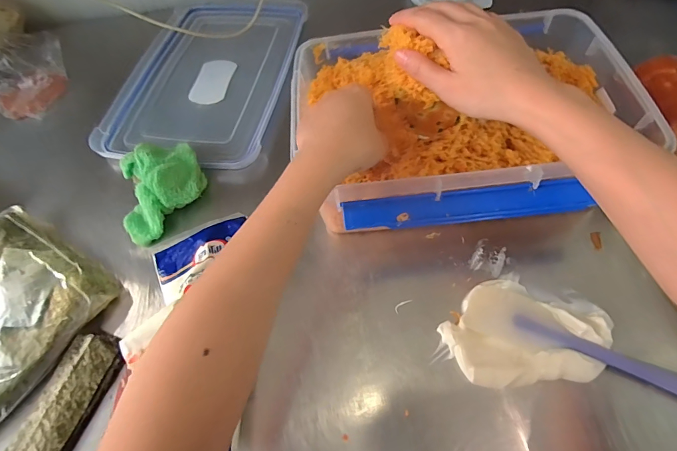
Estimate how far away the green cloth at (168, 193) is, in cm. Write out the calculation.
Opposite edges: (147, 143), (147, 246)
Real size ≈ 12.8 cm
Size in pixels = 246 - 143 = 103 px
Focal length ≈ 370 px
Depth = focal length × real size / size in pixels = 370 × 12.8 / 103 = 46.0 cm
